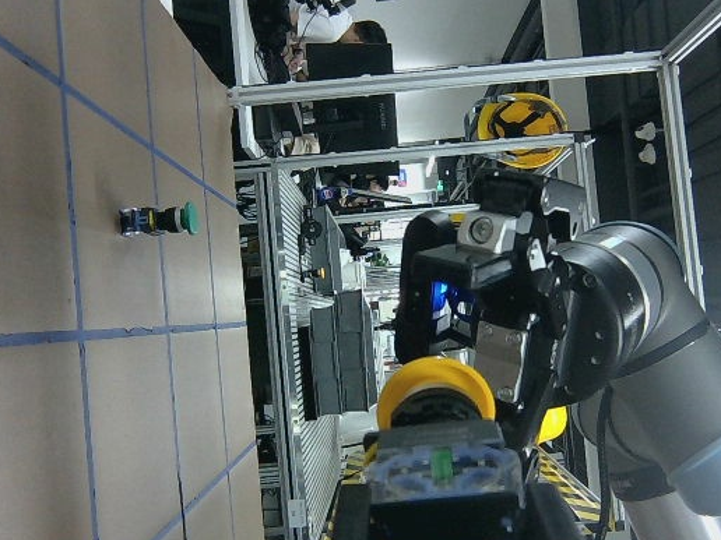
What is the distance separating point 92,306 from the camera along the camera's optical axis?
0.653 metres

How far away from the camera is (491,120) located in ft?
6.572

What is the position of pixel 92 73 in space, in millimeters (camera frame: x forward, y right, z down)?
(713, -284, -210)

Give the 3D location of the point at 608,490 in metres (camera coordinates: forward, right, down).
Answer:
(0.476, 0.188, 0.167)

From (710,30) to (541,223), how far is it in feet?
3.682

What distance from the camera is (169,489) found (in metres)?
0.809

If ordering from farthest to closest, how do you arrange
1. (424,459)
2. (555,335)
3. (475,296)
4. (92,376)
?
(92,376) → (475,296) → (555,335) → (424,459)

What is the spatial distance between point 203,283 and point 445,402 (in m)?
0.904

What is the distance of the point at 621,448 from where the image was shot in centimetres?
45.2

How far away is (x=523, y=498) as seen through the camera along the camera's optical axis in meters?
0.142

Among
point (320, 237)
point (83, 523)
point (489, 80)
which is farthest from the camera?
point (320, 237)

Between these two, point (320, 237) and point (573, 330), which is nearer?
point (573, 330)

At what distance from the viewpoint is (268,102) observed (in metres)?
1.355

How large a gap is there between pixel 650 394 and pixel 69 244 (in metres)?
0.516

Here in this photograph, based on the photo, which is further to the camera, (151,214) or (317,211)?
(317,211)

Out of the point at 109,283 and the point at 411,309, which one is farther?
the point at 109,283

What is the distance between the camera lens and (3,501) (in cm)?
47.7

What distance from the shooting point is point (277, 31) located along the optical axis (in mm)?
2274

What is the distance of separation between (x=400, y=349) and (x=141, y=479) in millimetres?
541

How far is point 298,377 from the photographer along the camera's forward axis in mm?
1974

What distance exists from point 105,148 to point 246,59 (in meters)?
1.452

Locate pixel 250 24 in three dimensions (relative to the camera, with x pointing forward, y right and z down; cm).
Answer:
(217.4, -35.8, -80.6)

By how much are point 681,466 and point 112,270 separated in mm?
576
